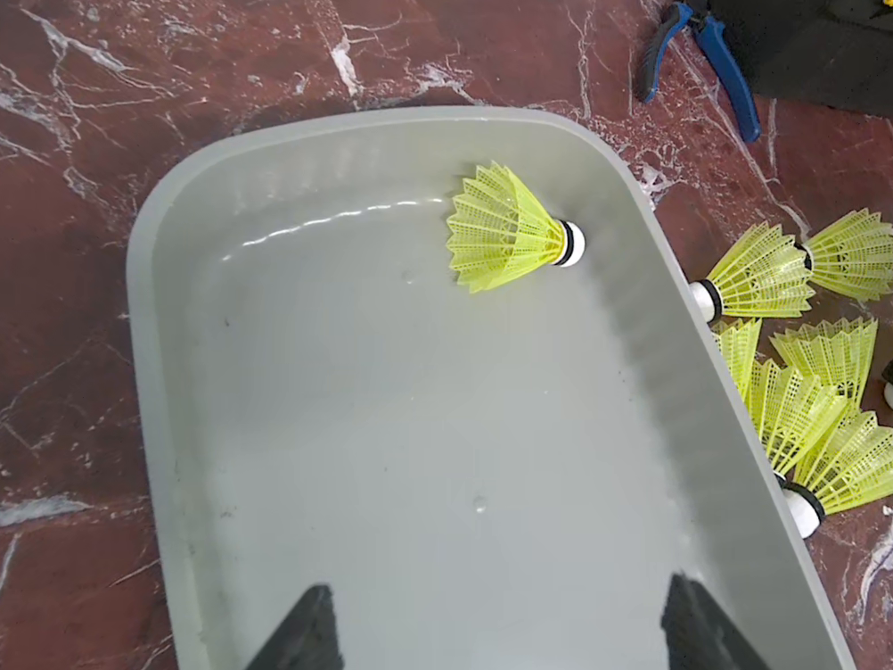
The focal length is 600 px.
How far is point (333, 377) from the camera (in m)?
0.296
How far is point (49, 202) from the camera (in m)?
0.281
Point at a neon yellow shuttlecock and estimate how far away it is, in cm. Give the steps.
Location: (851, 252)
Edges: (848, 213), (859, 299)
Size in the image = √((859 - 848)² + (299 - 213)²) = 87 px
True size ≈ 5.9 cm
Distance from the camera = focal length × true size / size in the image = 600 × 5.9 / 87 = 40.7 cm
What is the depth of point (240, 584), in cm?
24.7
